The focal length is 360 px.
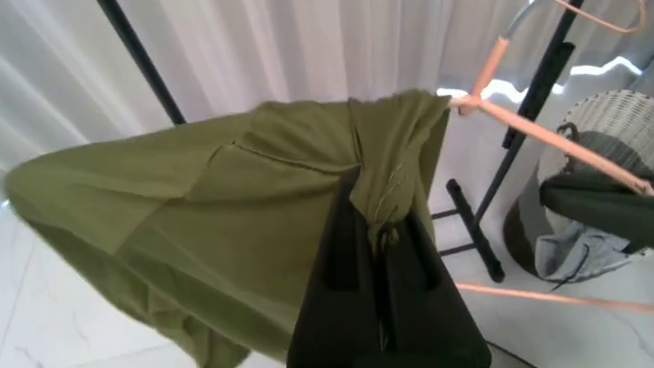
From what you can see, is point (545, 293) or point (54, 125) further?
point (54, 125)

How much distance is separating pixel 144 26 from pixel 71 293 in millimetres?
959

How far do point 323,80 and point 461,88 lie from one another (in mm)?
637

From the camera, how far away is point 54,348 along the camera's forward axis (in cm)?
117.1

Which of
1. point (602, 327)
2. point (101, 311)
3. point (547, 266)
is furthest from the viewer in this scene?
point (101, 311)

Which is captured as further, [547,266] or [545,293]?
[545,293]

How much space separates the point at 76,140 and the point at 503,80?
6.046 ft

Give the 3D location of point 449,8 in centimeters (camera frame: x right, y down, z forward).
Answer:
(43.6, -62.2, 125.2)

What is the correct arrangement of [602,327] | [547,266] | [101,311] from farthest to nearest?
[101,311] → [602,327] → [547,266]

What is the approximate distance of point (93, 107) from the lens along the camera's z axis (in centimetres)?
135.2

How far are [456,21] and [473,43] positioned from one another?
0.151m

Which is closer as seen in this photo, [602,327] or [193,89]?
[602,327]

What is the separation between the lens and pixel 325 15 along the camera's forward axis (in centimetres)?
122.1

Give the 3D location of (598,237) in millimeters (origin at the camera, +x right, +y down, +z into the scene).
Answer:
(565, 111, 721)

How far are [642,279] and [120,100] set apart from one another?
1900mm

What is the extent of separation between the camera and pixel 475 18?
4.388 feet

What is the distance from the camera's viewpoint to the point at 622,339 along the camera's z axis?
3.344 ft

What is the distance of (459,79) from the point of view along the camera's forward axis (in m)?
1.589

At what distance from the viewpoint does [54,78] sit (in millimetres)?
1218

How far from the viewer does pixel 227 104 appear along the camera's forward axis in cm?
146.8

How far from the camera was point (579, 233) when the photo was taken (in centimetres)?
73.1

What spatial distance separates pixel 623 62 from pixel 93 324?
7.939 feet

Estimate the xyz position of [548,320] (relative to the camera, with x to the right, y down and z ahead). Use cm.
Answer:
(68.5, 42.0, 106.9)
